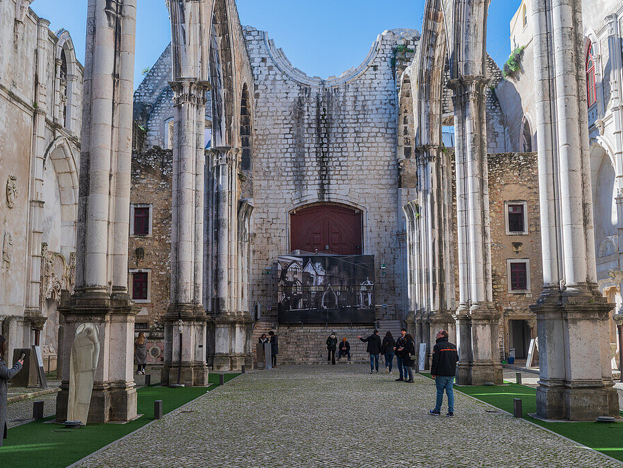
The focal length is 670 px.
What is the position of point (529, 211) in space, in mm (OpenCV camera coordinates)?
(9196, -931, 28188)

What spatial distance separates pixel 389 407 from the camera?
11133 mm

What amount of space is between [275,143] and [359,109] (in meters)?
4.41

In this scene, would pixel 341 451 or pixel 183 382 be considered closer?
pixel 341 451

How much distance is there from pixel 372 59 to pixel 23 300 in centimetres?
2005

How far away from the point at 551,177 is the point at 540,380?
3.10 meters

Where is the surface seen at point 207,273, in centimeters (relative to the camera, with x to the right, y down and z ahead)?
(-354, 136, 2278)

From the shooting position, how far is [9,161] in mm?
19187

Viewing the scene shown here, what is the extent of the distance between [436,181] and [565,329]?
13.3 m

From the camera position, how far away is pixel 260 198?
1250 inches

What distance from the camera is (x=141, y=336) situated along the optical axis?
68.9ft

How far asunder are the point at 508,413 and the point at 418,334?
1292 centimetres

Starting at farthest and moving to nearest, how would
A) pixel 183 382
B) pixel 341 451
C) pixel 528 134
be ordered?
1. pixel 528 134
2. pixel 183 382
3. pixel 341 451

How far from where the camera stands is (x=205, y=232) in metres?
23.3

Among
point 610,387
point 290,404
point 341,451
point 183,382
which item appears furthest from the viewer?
point 183,382

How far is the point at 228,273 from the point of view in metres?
23.4

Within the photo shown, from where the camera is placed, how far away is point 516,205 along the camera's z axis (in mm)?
28349

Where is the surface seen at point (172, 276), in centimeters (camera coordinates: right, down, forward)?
(-337, 102, 1622)

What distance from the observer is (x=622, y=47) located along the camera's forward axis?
2067cm

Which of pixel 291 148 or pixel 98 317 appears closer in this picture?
pixel 98 317

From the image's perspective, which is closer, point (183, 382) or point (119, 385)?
point (119, 385)

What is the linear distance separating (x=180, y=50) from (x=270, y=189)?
1510cm

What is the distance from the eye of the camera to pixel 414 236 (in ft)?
83.1
